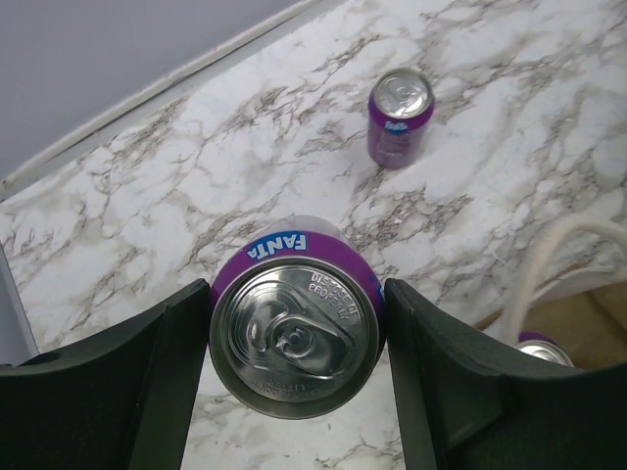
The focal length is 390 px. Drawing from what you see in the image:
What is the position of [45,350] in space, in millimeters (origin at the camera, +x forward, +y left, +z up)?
(469, 336, -136)

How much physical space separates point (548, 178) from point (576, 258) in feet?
0.314

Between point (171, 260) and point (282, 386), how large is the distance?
391 mm

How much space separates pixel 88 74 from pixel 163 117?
0.318 ft

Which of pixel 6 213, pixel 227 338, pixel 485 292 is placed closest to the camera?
pixel 227 338

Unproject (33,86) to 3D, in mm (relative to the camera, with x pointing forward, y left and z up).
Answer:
(454, 339, 183)

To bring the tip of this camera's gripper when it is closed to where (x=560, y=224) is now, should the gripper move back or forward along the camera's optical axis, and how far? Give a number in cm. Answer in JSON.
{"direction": "forward", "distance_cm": 5.3}

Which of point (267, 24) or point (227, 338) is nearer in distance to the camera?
point (227, 338)

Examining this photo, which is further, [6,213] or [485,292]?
[6,213]

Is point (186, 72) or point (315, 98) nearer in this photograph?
point (315, 98)

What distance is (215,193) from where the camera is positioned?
1.601 ft

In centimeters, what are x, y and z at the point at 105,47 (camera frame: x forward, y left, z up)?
(45.8, 25.5, 23.2)

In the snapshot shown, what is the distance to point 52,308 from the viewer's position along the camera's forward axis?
480mm

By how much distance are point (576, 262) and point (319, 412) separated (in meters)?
0.412

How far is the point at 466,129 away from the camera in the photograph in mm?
467

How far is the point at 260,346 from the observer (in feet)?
0.400

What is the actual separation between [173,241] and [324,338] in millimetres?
404

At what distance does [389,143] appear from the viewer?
396mm

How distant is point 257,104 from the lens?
1.671 ft

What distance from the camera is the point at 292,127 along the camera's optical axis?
495 mm

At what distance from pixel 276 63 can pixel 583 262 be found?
0.449 meters

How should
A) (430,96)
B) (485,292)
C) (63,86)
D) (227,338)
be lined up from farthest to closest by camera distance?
(63,86), (485,292), (430,96), (227,338)

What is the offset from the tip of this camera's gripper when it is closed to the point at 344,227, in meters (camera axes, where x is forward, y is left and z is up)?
(0.309, -0.040, 0.033)

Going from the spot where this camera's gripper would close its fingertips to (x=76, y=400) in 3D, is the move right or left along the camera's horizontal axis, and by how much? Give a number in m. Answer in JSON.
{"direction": "left", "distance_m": 0.031}

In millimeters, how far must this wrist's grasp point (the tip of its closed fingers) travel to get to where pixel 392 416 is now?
321

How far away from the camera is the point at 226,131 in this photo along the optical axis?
0.506 m

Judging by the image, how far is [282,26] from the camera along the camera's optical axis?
534 millimetres
